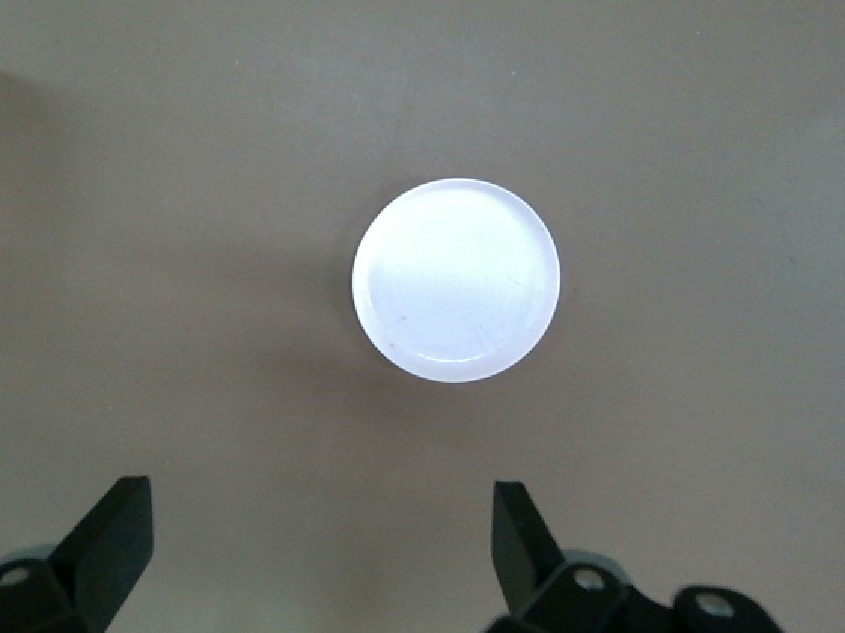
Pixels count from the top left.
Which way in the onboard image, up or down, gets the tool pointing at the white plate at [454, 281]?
Up
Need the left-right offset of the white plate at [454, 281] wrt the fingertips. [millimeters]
Right by 93 millimetres
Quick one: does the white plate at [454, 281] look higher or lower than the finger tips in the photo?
Higher
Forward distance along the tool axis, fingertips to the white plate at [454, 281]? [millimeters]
Approximately 369 millimetres
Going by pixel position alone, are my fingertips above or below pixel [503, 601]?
Above
